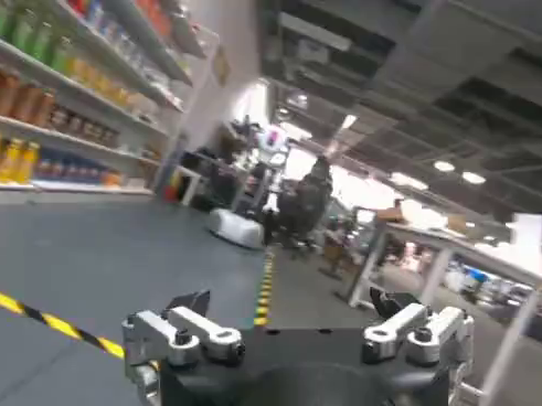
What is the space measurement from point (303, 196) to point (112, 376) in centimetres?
402.9

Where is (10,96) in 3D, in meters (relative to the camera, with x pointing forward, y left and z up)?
(1.746, 1.238, 0.505)

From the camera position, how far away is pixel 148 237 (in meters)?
2.67

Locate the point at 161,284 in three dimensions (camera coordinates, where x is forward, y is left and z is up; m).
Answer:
(1.859, 0.556, -0.413)

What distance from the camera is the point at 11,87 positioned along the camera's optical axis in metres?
1.73

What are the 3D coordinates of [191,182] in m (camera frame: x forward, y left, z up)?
(5.808, 1.255, 0.320)

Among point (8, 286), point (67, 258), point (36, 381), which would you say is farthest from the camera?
point (67, 258)

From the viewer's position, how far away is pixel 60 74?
198.7 centimetres

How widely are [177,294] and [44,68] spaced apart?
4.340ft

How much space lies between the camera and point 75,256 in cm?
170.2

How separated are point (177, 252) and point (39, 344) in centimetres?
167.0

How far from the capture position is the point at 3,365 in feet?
2.77

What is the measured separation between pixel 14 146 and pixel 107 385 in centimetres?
155.1

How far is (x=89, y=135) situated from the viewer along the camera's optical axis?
8.924ft

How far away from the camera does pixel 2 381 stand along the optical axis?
79.9 centimetres

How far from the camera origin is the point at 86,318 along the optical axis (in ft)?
3.97

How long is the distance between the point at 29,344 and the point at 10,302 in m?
0.23

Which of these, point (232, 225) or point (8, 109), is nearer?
point (8, 109)

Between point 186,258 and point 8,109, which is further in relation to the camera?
point 186,258

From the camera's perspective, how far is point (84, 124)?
259.4cm

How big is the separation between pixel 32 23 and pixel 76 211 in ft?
4.04

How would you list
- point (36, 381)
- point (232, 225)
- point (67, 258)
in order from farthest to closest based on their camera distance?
point (232, 225) → point (67, 258) → point (36, 381)

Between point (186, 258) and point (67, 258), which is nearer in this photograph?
point (67, 258)
